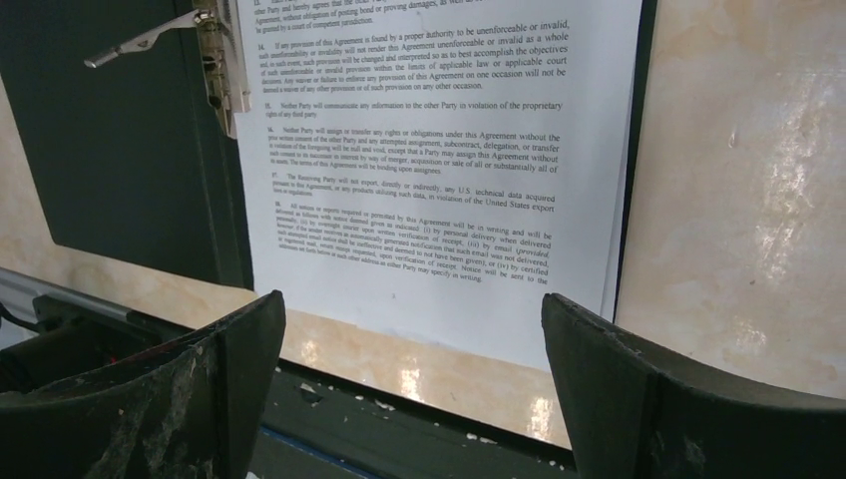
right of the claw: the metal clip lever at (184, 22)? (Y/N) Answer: N
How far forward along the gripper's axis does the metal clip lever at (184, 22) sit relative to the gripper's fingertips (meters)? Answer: 0.178 m
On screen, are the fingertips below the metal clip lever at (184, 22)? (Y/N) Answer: Y
